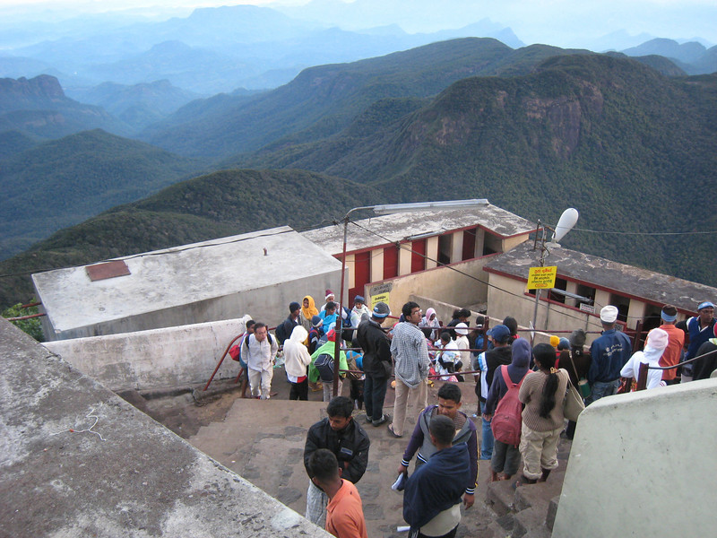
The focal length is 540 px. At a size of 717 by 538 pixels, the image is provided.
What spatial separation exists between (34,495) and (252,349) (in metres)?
4.80

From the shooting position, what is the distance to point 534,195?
44.9m

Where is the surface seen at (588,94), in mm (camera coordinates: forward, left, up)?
(50312, -21247, 16112)

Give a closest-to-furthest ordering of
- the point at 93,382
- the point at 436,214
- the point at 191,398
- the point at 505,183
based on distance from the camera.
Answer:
1. the point at 93,382
2. the point at 191,398
3. the point at 436,214
4. the point at 505,183

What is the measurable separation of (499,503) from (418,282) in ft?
44.8

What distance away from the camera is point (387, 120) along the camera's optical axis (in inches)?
2702

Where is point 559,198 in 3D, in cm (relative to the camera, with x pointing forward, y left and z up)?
(4450, -1645, 575)

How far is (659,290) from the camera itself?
1556 centimetres

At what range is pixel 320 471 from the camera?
324 centimetres

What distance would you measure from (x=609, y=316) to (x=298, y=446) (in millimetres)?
3690

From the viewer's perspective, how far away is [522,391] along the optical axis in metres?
4.57

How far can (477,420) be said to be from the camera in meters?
6.35

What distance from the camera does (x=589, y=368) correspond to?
5.78 meters

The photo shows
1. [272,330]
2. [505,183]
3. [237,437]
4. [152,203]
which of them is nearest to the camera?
[237,437]

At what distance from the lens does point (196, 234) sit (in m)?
31.4

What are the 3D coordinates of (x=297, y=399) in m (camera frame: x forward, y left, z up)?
(7.72, 0.87, -1.85)

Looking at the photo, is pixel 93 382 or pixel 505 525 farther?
pixel 505 525

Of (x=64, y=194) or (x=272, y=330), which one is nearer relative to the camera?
(x=272, y=330)

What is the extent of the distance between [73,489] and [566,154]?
5171 cm

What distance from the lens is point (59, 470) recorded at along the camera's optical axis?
2.70 meters

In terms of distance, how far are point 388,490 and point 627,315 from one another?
43.2ft

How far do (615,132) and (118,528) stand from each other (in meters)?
54.4

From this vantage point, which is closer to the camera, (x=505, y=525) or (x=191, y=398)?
(x=505, y=525)
